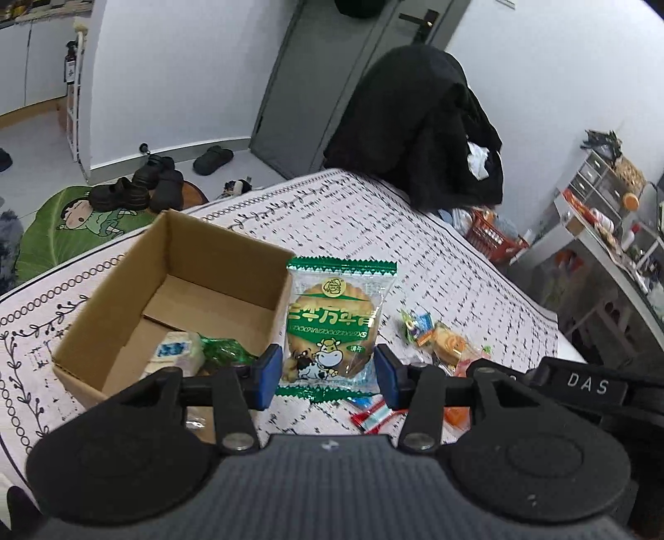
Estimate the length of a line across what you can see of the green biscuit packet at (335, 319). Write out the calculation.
True size ~ 4.5 cm
Endpoints: (286, 317), (379, 321)
Size in the image = sqrt((379 - 286)**2 + (321 - 317)**2) = 93 px
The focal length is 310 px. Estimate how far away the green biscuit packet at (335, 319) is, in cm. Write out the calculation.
Distance from the camera = focal length * true size / size in the image = 310 * 4.5 / 93 = 15.0 cm
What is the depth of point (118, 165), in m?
1.019
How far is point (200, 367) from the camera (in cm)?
25.4
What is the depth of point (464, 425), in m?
0.316
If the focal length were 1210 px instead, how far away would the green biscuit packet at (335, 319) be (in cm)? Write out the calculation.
Distance from the camera = focal length * true size / size in the image = 1210 * 4.5 / 93 = 58.5 cm
